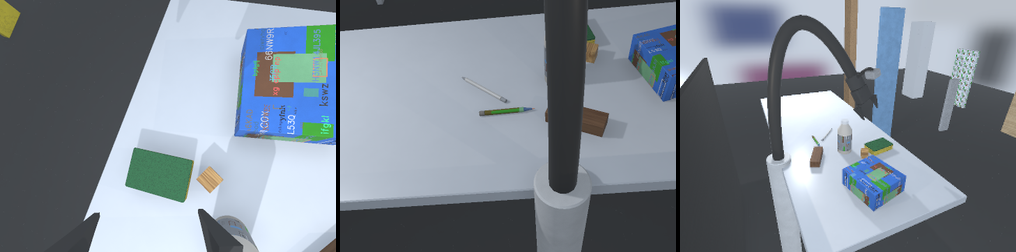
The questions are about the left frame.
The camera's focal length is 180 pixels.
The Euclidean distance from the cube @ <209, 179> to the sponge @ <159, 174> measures 0.079 m.
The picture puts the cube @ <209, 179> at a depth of 0.278 m.
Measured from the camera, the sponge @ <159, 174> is 0.299 m away.
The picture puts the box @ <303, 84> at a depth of 0.244 m.
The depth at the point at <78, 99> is 1.381 m.
